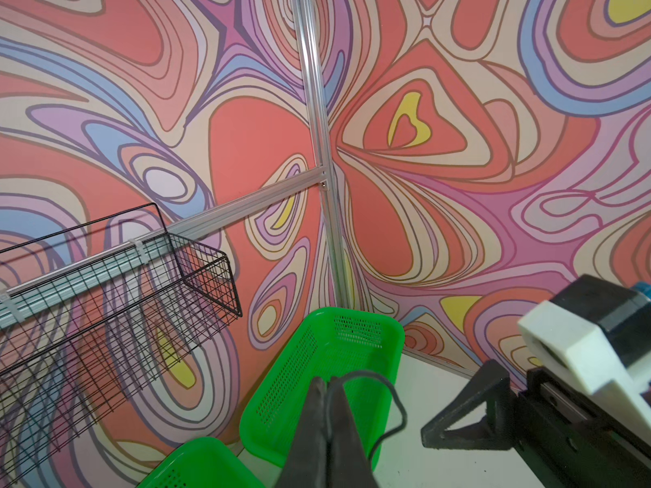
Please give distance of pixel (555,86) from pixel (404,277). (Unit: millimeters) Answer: Somewhere around 448 millimetres.
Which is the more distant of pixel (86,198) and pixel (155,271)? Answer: pixel (155,271)
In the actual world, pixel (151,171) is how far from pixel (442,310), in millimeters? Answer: The distance is about 669 millimetres.
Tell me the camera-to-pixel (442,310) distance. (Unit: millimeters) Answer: I'd estimate 678 millimetres.
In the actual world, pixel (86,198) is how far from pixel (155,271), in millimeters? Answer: Around 135 millimetres, point to point.
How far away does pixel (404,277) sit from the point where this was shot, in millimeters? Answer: It's 708 millimetres away.
